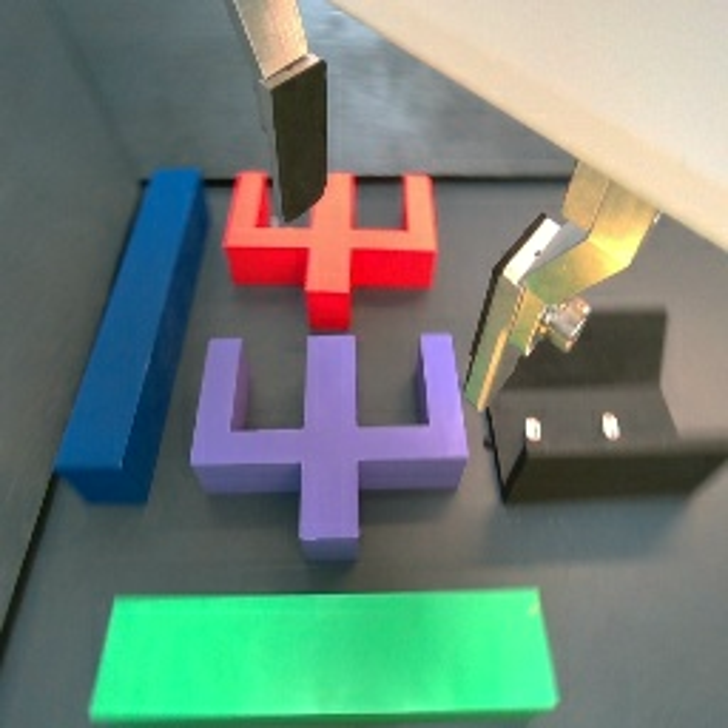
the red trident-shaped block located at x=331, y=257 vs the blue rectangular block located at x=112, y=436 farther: red trident-shaped block
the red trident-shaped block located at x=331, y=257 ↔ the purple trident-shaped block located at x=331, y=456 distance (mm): 119
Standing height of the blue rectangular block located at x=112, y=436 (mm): 38
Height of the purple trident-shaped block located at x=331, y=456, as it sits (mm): 30
